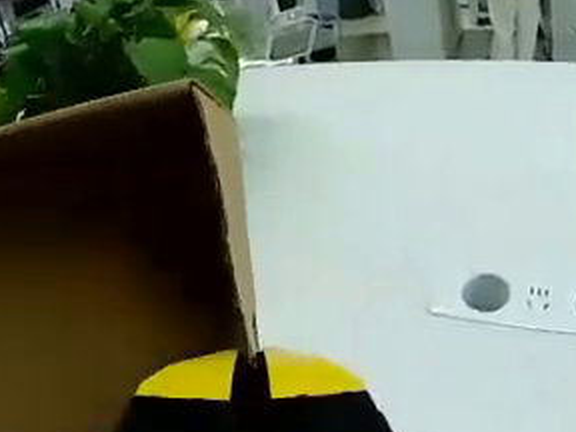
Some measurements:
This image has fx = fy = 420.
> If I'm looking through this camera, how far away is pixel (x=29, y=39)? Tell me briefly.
14.0in or so.
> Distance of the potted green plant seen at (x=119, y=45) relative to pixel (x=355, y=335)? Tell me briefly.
Estimated: 14.6in.
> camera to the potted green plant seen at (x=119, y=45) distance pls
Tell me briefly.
It's 15.8in away.
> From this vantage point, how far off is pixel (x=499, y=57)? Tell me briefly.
Pixel (x=499, y=57) sits about 86.9in away.
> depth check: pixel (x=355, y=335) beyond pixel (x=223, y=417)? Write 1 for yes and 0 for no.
1
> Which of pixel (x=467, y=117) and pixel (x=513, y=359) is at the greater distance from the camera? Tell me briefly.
Pixel (x=467, y=117) is further away.
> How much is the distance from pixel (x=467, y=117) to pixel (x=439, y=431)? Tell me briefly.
Looks like 17.8in.
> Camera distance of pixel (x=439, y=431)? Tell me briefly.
Pixel (x=439, y=431) sits about 9.2in away.
